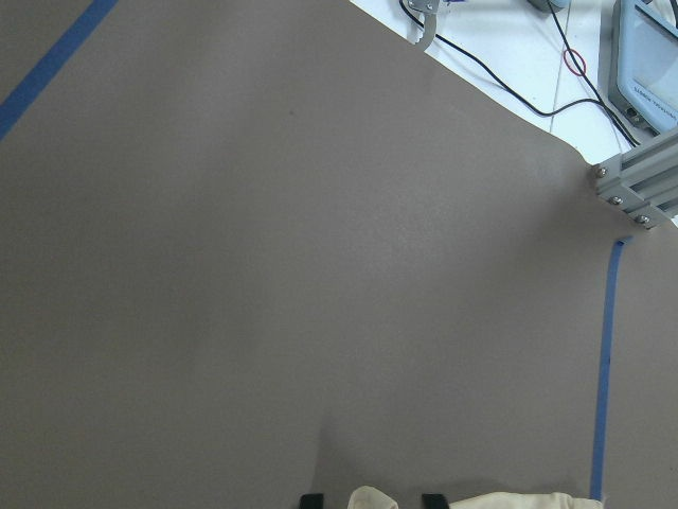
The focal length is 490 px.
the surface at 596,48 observed depth:
69.8 cm.
distance camera to the surface at 661,353:
38.7 cm.
closer to camera (the surface at 540,292 vs the surface at 577,47):
The surface at 540,292.
further back: the surface at 190,312 or the surface at 400,154:
The surface at 400,154.
the surface at 661,353 / the surface at 540,292 distance:
12.7 cm.
3D dist the surface at 449,467 to the surface at 577,47:
62.9 cm.
